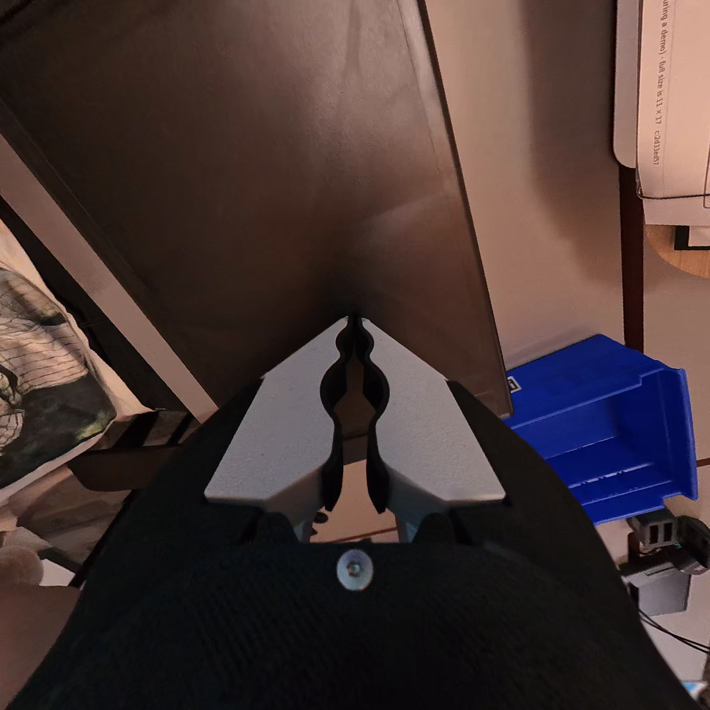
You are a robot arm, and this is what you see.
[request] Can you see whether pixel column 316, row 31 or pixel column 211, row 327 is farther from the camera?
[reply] pixel column 211, row 327
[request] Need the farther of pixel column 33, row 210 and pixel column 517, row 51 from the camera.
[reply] pixel column 33, row 210
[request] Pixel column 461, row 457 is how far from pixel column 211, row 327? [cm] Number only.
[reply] 13.4
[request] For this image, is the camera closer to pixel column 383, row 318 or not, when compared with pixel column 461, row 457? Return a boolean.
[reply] false
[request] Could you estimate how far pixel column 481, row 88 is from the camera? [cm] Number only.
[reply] 27.2
